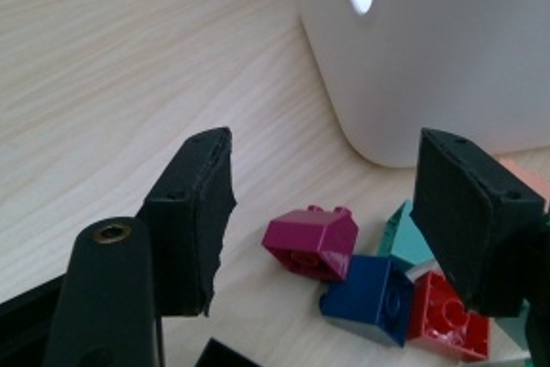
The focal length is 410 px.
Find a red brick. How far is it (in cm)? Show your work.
Location: (444, 316)
Edge pixels: (411, 310), (490, 321)
Size in pixels = sqrt((490 - 411)**2 + (321 - 310)**2) = 80 px
Physical size ~ 3.5 cm
Distance = focal length * physical size / size in pixels = 410 * 3.5 / 80 = 17.9 cm
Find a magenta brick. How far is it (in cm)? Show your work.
Location: (313, 242)
Edge pixels: (263, 239), (352, 245)
Size in pixels = sqrt((352 - 263)**2 + (245 - 239)**2) = 89 px
Physical size ~ 4.3 cm
Distance = focal length * physical size / size in pixels = 410 * 4.3 / 89 = 19.8 cm
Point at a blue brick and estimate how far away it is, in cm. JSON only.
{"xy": [370, 299], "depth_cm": 18.6}
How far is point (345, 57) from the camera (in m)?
0.233
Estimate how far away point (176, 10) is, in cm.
30.4
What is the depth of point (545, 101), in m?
0.213
